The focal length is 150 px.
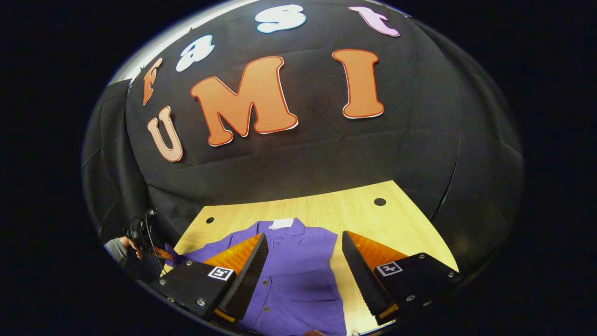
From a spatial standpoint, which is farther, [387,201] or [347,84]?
[387,201]

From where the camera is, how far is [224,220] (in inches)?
25.63

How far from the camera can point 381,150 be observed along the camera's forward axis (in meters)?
0.549

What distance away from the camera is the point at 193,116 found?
0.445m

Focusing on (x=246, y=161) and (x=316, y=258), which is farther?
(x=246, y=161)

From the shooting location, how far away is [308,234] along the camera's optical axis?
0.480 metres

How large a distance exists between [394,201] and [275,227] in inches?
19.87

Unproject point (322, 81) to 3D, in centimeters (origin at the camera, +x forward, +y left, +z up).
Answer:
(38.4, -7.3, 32.3)

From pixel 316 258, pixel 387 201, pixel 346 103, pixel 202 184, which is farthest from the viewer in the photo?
pixel 202 184

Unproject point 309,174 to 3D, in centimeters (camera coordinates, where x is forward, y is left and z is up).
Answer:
(62.9, -4.1, -1.0)

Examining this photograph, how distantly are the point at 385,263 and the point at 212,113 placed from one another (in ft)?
2.020

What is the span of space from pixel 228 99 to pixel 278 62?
0.218m

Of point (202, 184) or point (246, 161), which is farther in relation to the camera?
point (202, 184)

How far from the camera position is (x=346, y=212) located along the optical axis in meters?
0.559

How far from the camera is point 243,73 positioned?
0.356 meters

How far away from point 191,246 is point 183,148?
0.515 m

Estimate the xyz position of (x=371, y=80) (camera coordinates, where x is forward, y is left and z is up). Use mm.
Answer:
(366, -240, 347)

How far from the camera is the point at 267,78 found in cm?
37.4

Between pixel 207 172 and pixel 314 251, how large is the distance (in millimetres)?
593

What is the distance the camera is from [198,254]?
16.49 inches

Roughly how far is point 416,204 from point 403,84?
2.480 feet

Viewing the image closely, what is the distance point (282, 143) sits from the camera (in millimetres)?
532

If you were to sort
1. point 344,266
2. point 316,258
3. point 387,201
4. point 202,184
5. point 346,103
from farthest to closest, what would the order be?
point 202,184 → point 387,201 → point 346,103 → point 316,258 → point 344,266
